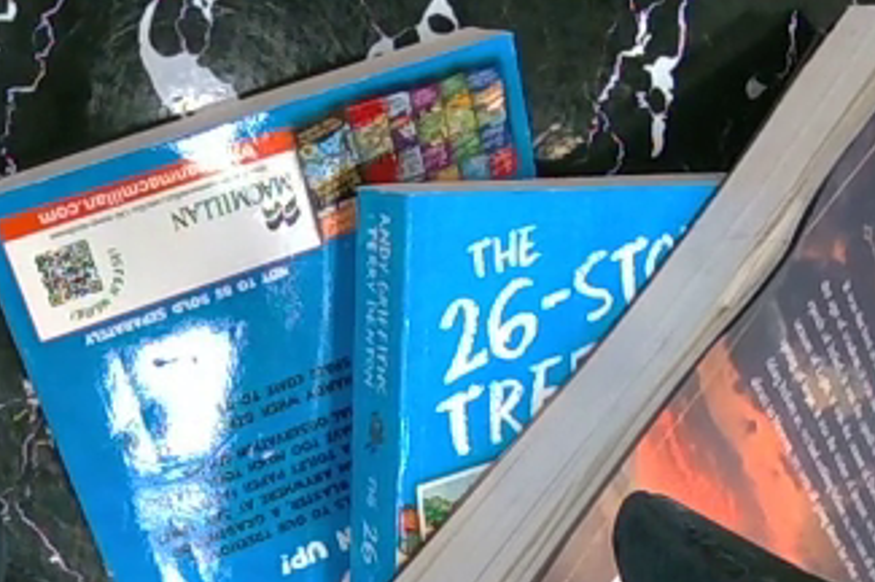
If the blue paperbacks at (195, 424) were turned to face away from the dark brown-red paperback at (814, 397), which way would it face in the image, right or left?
Left.
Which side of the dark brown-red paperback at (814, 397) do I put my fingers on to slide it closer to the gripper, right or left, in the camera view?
Right.
